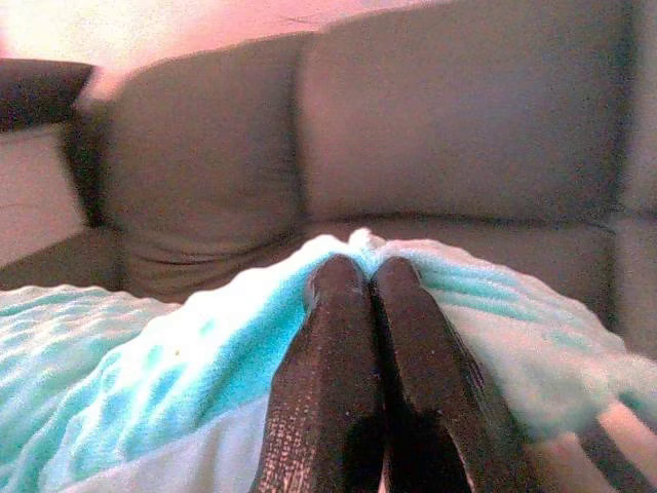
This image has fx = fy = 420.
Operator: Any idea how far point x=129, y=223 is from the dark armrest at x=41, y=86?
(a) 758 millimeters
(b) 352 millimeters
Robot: b
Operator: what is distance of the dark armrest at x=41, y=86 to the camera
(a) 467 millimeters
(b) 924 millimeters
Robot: b
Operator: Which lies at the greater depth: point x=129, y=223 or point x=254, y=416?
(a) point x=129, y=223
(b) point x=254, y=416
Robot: a
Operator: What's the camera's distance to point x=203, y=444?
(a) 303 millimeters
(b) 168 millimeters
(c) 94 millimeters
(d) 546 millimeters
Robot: c
